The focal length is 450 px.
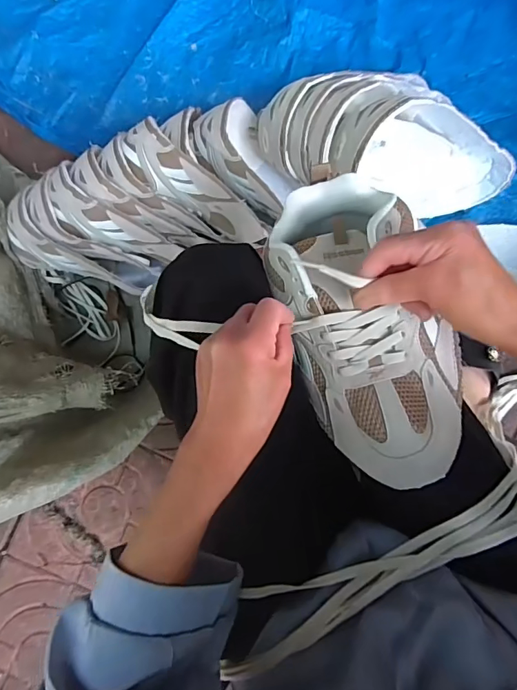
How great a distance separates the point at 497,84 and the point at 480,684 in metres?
0.752

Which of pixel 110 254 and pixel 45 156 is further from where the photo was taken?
pixel 45 156

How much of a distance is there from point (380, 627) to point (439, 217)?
0.556 m

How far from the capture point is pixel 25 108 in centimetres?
76.7

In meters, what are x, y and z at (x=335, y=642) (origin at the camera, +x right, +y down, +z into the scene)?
(0.056, 0.219, 0.355)

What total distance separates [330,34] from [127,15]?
0.356 metres

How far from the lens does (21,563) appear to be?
0.763 meters

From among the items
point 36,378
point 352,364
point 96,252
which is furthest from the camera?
point 96,252

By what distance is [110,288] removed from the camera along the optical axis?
0.740 meters

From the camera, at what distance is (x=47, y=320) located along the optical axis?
71.1 cm

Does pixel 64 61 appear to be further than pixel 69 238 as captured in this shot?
Yes

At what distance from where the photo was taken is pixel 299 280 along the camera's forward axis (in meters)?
0.351

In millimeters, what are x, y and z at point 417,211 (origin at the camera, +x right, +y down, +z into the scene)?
(240, -204, 690)

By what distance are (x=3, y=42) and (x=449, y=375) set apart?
3.033ft

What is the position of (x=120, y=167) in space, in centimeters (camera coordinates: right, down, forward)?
(-19.1, -24.8, 60.7)

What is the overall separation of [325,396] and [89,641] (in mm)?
232

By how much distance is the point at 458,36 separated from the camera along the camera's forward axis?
70.0 cm

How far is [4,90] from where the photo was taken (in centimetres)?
76.8

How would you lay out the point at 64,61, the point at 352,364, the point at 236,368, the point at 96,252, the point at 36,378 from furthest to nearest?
the point at 64,61 → the point at 96,252 → the point at 36,378 → the point at 352,364 → the point at 236,368

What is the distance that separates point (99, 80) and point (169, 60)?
12.7 centimetres

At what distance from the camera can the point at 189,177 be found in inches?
23.64

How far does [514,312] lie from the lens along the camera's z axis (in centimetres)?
27.5

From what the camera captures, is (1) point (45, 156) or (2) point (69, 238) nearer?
(2) point (69, 238)
